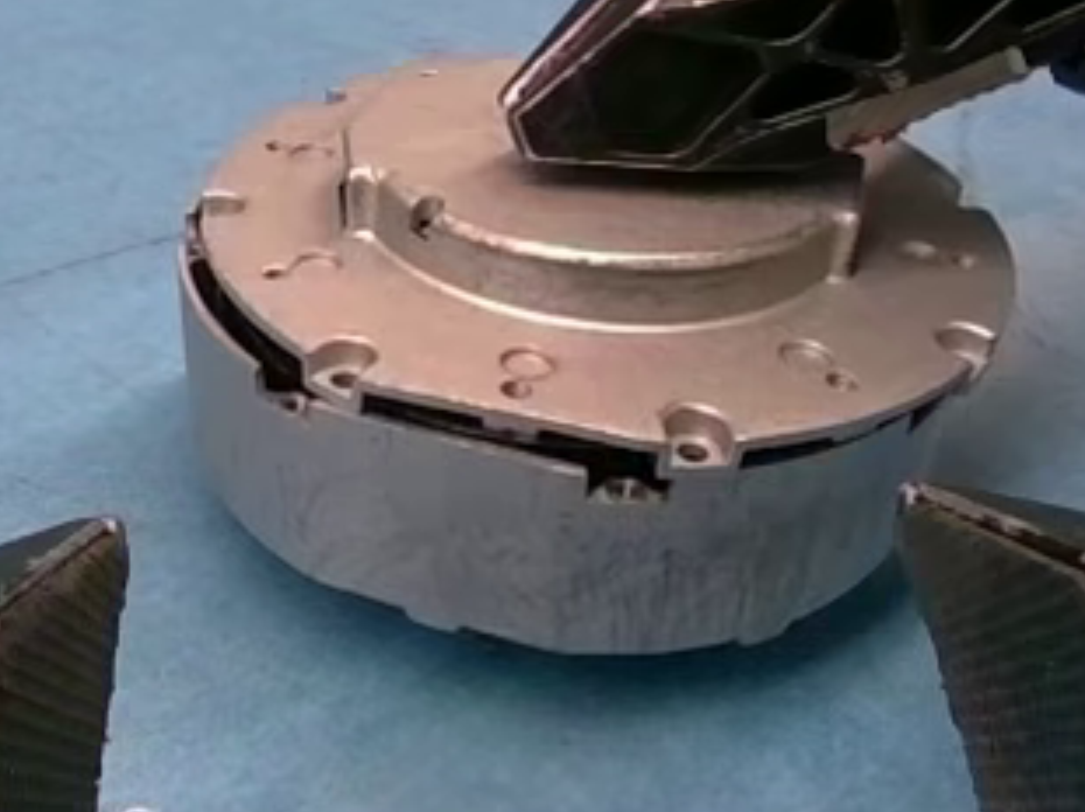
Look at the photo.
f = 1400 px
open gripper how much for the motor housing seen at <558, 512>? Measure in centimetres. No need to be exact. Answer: 5
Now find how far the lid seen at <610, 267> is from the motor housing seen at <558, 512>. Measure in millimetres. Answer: 26
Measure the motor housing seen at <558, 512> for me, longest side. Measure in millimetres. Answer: 79
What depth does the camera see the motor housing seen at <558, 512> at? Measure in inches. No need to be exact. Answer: 5
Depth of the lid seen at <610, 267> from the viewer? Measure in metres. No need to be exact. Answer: 0.14
